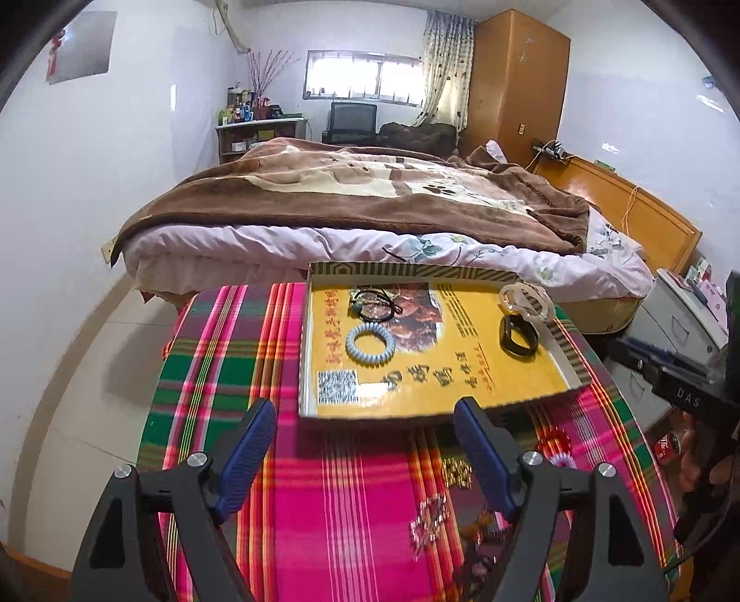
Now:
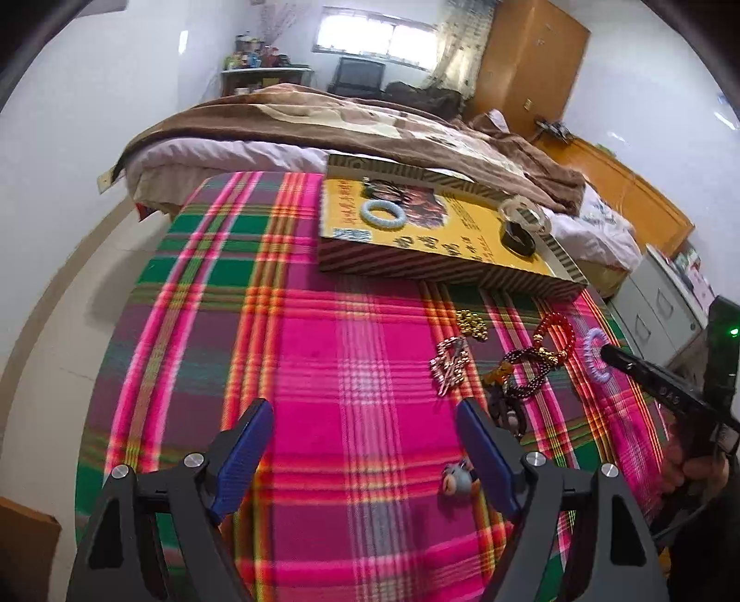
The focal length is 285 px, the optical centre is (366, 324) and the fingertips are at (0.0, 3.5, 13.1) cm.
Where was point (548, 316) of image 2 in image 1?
[545, 433]
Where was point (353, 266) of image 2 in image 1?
[338, 428]
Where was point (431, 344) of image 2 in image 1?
[413, 504]
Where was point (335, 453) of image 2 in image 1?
out of view
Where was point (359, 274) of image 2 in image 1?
[345, 431]
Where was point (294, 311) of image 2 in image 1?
[285, 482]
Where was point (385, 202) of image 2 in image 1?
[372, 325]
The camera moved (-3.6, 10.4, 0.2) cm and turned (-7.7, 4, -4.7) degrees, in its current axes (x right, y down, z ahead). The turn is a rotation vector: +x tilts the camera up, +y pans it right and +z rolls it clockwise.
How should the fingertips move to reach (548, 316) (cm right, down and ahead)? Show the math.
Same point in image 1: (545, 433)
Lens distortion: too large to triangulate
Depth ≈ 25.7 cm
Right of the camera ≈ 19.2 cm
Down from the camera ≈ -0.8 cm
From the fingertips = (right, down, depth) − fingertips = (19.2, -0.8, 25.7) − (0.0, 3.5, 13.1) = (19.2, -4.3, 12.6) cm
Between the fingers? no
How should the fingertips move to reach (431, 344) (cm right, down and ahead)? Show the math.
Same point in image 1: (413, 504)
Lens distortion: too large to triangulate
Depth ≈ 20.9 cm
Right of the camera = (x − centre x) × depth / focal length = (431 − 366) × 20.9 / 285 = 4.8 cm
Down from the camera = (y − centre y) × depth / focal length = (344 − 324) × 20.9 / 285 = 1.5 cm
From the fingertips = (right, down, depth) − fingertips = (4.8, 1.5, 20.9) − (0.0, 3.5, 13.1) = (4.8, -2.0, 7.8) cm
Between the fingers? no
